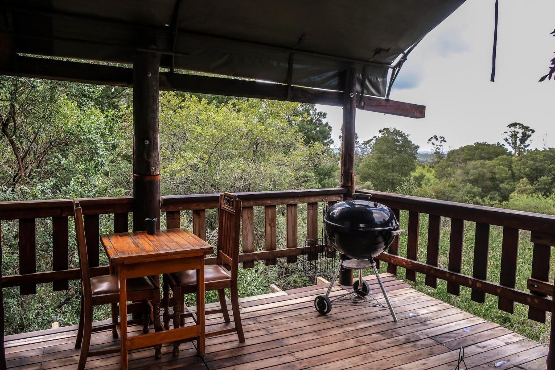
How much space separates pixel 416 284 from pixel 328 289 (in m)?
7.61

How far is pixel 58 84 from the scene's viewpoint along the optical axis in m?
6.67

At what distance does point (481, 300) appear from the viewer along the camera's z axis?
9.54 ft

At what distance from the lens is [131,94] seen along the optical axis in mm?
9391

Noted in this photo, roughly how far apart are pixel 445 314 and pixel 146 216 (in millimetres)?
2612

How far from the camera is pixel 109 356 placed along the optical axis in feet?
7.52

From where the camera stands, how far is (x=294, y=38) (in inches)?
123

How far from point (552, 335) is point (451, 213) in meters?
1.86

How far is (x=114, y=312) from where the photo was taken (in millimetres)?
2406

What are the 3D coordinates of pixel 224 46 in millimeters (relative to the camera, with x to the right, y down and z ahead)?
(-450, -1179, 2982)

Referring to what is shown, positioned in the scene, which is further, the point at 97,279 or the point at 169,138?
the point at 169,138

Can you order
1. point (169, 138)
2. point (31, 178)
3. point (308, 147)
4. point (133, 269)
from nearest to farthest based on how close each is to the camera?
point (133, 269) < point (31, 178) < point (169, 138) < point (308, 147)

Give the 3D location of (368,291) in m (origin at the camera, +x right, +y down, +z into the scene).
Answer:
(0.86, 1.01, 3.33)

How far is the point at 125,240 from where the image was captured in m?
2.28

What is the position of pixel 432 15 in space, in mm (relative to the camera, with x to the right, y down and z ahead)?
(1349, -1472, 3051)

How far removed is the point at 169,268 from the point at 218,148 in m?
7.67

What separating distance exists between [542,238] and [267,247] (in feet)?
7.19

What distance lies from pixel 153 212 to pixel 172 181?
6.27 meters

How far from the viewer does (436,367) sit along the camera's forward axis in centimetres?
219

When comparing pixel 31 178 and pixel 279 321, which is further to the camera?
pixel 31 178

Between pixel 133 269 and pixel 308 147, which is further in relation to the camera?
pixel 308 147

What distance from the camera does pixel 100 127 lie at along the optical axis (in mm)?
7344

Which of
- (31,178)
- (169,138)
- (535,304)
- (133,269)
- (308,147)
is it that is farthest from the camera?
(308,147)
